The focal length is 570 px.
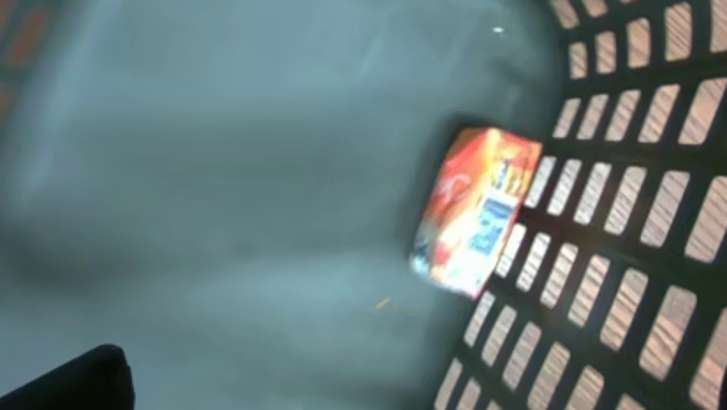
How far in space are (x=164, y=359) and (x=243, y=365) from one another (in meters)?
0.038

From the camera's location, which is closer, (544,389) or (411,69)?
(544,389)

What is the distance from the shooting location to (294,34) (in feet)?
0.911

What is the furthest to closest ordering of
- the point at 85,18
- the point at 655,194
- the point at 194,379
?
the point at 194,379 > the point at 85,18 > the point at 655,194

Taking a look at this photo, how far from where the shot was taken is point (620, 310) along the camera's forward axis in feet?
0.607

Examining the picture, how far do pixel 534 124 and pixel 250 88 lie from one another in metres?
0.145

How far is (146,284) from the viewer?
287mm

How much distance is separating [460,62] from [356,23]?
56mm

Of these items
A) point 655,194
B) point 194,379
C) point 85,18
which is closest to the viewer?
point 655,194

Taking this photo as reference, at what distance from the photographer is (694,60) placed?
19.0cm

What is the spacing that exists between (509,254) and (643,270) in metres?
0.095

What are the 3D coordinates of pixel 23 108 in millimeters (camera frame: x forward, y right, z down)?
(268, -151, -44)

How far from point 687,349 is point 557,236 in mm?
93

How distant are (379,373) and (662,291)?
0.544 feet

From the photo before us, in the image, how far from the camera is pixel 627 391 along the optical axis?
169 millimetres

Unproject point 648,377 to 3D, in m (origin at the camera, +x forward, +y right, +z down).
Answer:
(0.163, 0.084, 0.051)

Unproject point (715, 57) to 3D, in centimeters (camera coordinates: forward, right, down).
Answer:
(17.9, 11.9, -5.0)

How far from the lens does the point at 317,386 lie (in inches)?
11.74

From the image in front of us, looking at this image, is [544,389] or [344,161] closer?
[544,389]

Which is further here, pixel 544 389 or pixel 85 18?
pixel 85 18

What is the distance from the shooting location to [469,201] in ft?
0.804

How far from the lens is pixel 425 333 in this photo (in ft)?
0.980

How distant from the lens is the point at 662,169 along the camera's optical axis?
7.45 inches
